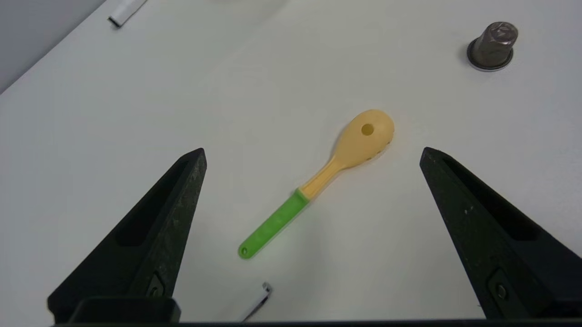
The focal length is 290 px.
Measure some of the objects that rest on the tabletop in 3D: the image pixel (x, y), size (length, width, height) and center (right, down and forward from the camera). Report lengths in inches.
metal lug nut: [493, 51]; [1.2, 1.0, 1.1]; [6.5, -3.7, 9.5] in

